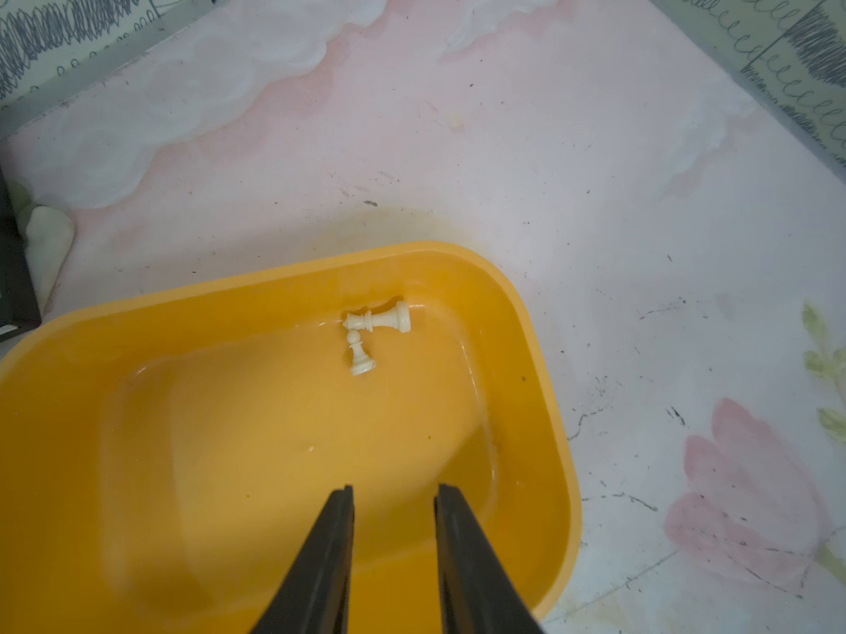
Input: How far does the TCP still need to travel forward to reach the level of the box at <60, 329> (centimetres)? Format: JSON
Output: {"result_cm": 7.0}
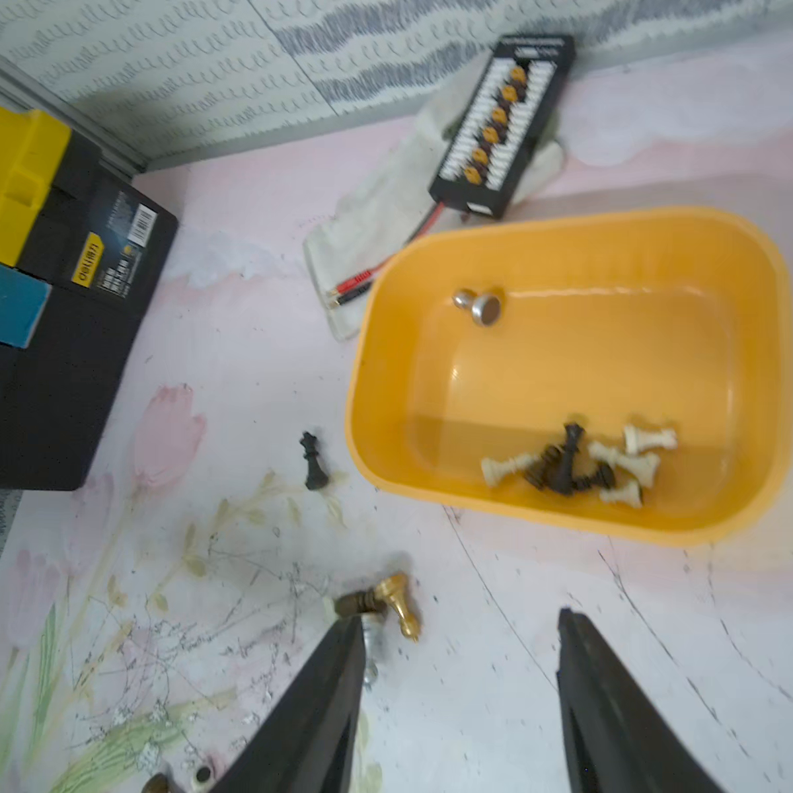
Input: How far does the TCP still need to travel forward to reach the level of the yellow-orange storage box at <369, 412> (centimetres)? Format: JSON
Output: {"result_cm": 20.6}
